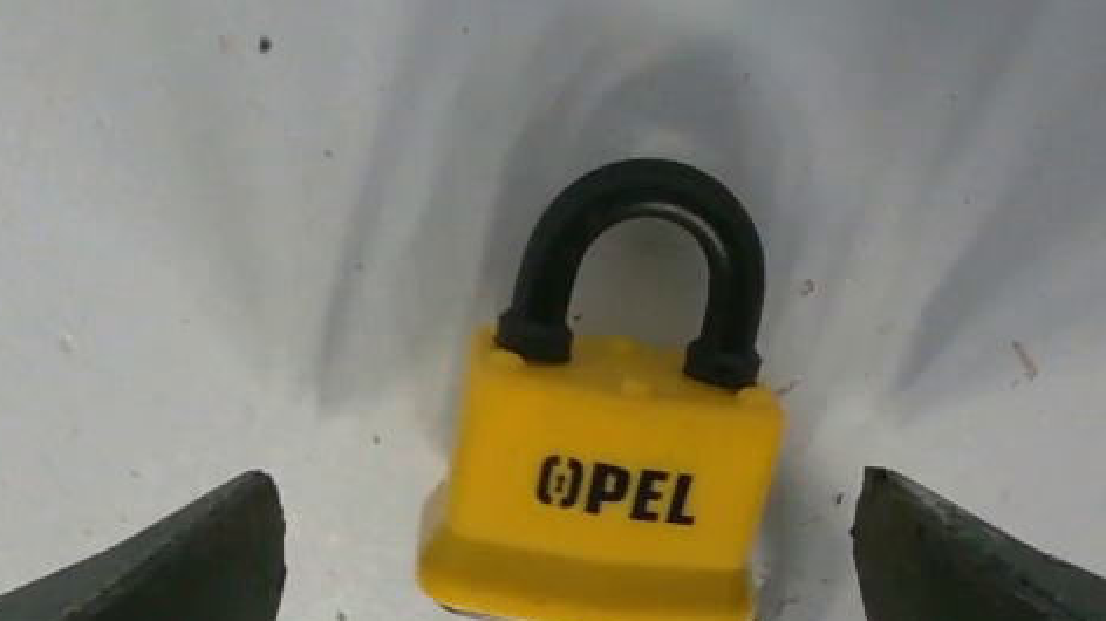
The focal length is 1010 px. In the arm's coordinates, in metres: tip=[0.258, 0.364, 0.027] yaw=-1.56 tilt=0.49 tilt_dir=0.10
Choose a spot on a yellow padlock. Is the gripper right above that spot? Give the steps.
Yellow padlock: pixel (596, 507)
Spot straight below the gripper: (569, 492)
Gap right in the picture ≈ 0.004 m
Gap up in the picture ≈ 0.006 m
Picture right, in the arm's axes = (cos(yaw), sin(yaw)) = (cos(-1.56), sin(-1.56)) = (0.011, -1.000)
Picture up, in the arm's axes = (-sin(yaw), cos(yaw)) = (1.000, 0.011)
Move = gap right * picture right + gap up * picture up = 0.004 * (0.011, -1.000) + 0.006 * (1.000, 0.011) = (0.006, -0.004) m
Goal = tip + move = (0.258, 0.364) + (0.006, -0.004) = (0.264, 0.360) m
Distance to move = sqrt(0.006^2 + (-0.004)^2) = 0.007 m
Lined up (within 0.02 m)? 0.007 < 0.02, so yes
